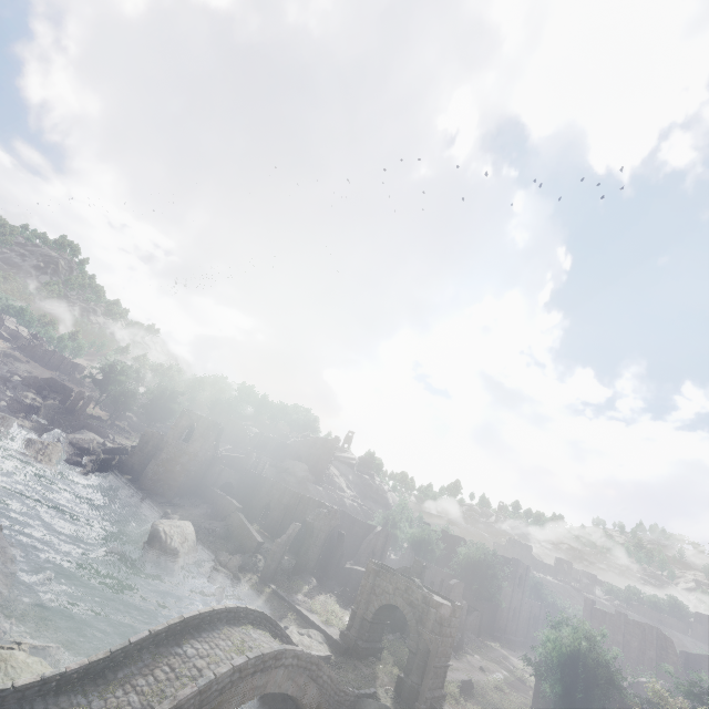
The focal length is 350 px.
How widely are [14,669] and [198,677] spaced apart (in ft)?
21.7

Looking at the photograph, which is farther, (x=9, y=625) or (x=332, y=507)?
(x=332, y=507)

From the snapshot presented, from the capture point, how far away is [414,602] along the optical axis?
26.7m

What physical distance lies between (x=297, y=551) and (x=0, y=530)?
31924mm

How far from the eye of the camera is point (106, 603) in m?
23.4

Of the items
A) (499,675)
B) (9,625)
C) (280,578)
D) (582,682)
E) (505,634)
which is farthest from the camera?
(505,634)

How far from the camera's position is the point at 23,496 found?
3256 cm

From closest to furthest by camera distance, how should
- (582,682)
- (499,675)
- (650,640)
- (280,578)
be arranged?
(582,682) → (280,578) → (499,675) → (650,640)

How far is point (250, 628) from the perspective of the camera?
59.9 ft

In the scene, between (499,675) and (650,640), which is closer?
(499,675)

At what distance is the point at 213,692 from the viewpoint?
43.8 feet

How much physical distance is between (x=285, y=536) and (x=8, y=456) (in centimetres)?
3174

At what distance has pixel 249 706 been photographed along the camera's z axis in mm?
18219

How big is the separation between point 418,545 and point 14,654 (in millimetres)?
68239

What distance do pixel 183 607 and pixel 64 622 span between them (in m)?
9.27

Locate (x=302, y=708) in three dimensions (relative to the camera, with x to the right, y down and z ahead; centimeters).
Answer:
(-253, 1739, 1742)

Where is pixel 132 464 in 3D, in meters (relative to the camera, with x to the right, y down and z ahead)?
(-31.72, 15.74, 50.62)

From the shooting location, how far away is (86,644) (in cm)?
1864

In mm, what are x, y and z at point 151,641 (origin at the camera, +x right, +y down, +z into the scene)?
(-8682, 12278, 15141)

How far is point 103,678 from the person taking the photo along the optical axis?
44.5ft

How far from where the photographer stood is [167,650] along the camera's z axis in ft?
49.5

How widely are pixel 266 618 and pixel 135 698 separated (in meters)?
7.84

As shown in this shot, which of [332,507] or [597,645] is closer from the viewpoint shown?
[597,645]
